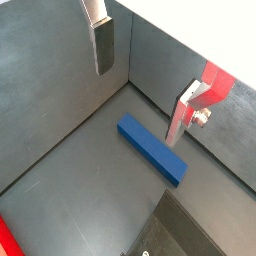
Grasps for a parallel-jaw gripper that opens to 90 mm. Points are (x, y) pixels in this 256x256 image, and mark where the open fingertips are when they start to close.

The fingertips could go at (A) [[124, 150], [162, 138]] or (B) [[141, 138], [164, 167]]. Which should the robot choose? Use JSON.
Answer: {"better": "A", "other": "too_narrow"}

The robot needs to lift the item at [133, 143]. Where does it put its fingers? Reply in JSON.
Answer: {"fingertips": [[141, 165], [162, 139]]}

